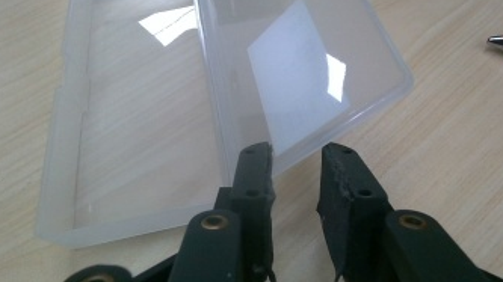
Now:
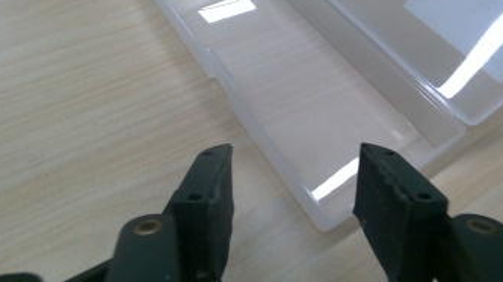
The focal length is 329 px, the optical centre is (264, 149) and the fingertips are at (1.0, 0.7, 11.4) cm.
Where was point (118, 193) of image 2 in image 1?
[20, 245]
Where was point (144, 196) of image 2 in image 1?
[46, 243]
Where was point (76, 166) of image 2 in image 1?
out of view
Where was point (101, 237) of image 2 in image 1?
out of view
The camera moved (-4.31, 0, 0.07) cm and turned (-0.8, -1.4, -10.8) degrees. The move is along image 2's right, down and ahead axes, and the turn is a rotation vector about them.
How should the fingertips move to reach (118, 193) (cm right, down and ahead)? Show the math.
In image 1: (20, 245)
Lens distortion: small
Corrected for the turn = (20, 245) rotated by (0.8, 1.4, 10.8) degrees = (20, 193)
Shift in x = 20 - 118 = -98 px
Pixels from centre = 20 - 264 = -244 px
Depth = (focal length · move right - pixels from centre · move ahead) / shift = (329 · (-4.31) - (-244) · 0.07) / (-98) = (-1417.99 - (-17.08)) / (-98) = -1400.91 / (-98) = 14.3 cm
Right of the camera = (x - centre x) · depth / focal length = (118 - 264) · 14.3 / 329 = -6.3 cm
Down from the camera = (y - centre y) · depth / focal length = (193 - 149) · 14.3 / 329 = 1.9 cm
Offset = (right, down, depth) - fingertips = (-6.3, 1.9, 14.3) - (1.0, 0.7, 11.4) = (-7.3, 1.2, 2.9) cm
Would the fingertips close on that exact spot? no
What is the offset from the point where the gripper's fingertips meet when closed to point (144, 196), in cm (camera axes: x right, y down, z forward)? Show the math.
In image 1: (46, 243)
Lens distortion: small
Corrected for the turn = (46, 243) rotated by (0.8, 1.4, 10.8) degrees = (45, 196)
Shift in x = 45 - 144 = -99 px
Pixels from centre = 45 - 264 = -219 px
Depth = (focal length · move right - pixels from centre · move ahead) / shift = (329 · (-4.31) - (-219) · 0.07) / (-99) = (-1417.99 - (-15.33)) / (-99) = -1402.66 / (-99) = 14.2 cm
Right of the camera = (x - centre x) · depth / focal length = (144 - 264) · 14.2 / 329 = -5.2 cm
Down from the camera = (y - centre y) · depth / focal length = (196 - 149) · 14.2 / 329 = 2.0 cm
Offset = (right, down, depth) - fingertips = (-5.2, 2.0, 14.2) - (1.0, 0.7, 11.4) = (-6.2, 1.3, 2.8) cm
Would the fingertips close on that exact spot? no
